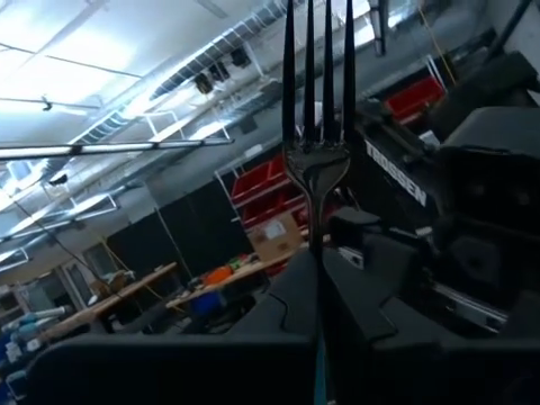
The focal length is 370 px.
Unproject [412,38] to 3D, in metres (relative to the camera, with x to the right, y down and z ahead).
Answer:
(1.751, -2.012, 4.383)

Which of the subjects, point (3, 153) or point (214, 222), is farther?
point (214, 222)

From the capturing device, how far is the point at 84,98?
3703 millimetres

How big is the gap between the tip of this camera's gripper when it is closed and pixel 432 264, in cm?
9.4

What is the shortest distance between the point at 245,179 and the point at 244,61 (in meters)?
1.391

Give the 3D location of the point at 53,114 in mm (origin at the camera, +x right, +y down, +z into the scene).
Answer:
(-2108, -861, 3649)

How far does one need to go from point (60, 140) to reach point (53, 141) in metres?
0.068

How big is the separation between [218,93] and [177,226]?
5.765ft

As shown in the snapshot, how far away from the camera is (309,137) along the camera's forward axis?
10.7cm

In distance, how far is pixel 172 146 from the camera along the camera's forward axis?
15.520 ft

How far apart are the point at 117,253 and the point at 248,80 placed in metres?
2.725

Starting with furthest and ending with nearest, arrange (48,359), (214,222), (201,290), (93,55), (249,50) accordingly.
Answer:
(214,222), (249,50), (93,55), (201,290), (48,359)

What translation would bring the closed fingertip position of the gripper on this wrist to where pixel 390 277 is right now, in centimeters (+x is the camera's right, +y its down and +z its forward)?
(4.1, 1.5, 6.0)

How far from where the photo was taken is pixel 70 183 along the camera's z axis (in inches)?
185.14

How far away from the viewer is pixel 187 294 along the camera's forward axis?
10.403ft

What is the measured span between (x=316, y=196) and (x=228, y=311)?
119.26 inches

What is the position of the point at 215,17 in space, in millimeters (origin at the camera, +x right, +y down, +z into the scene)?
(-512, -1749, 3474)

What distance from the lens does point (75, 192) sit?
15.669 ft

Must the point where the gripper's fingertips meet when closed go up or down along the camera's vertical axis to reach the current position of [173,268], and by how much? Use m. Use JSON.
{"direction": "down", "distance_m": 0.758}

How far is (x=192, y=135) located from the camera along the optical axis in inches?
191.22

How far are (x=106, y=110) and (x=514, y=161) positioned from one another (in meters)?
4.335

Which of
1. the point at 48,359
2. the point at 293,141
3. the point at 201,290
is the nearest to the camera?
the point at 48,359

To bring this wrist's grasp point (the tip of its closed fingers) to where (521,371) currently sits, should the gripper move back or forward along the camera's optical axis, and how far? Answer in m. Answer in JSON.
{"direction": "back", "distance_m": 0.075}

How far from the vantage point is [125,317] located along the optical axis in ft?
12.422

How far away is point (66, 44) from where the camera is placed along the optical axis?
118.77 inches

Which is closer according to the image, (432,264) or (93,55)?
(432,264)

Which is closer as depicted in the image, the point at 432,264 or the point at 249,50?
the point at 432,264
